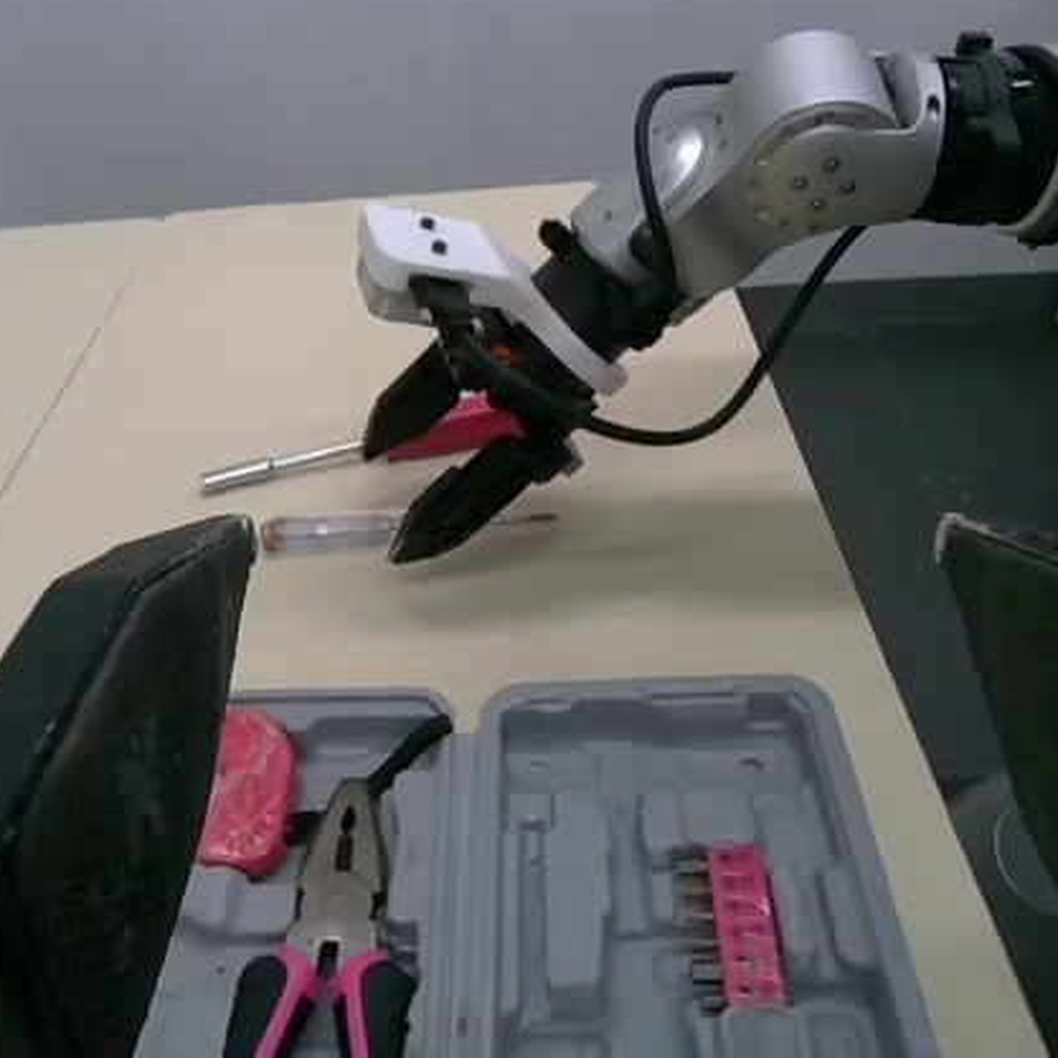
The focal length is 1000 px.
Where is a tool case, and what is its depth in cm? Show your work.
Pixel: (541, 830)
Edges: (391, 867), (881, 867)
Span in the image = 881 - 391 = 490 px
Physical span ≈ 14.3 cm
Distance from the camera = focal length × physical span / span in the image = 1000 × 14.3 / 490 = 29.2 cm
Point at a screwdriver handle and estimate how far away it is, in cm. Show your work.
Pixel: (371, 993)
Edges: (331, 1003), (409, 1003)
Span in the image = 409 - 331 = 78 px
Physical span ≈ 2.1 cm
Distance from the camera = focal length × physical span / span in the image = 1000 × 2.1 / 78 = 26.9 cm
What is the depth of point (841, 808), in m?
0.303
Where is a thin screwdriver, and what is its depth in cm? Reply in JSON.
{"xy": [348, 531], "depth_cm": 43.0}
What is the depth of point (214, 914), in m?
0.290
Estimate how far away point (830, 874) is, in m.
0.290
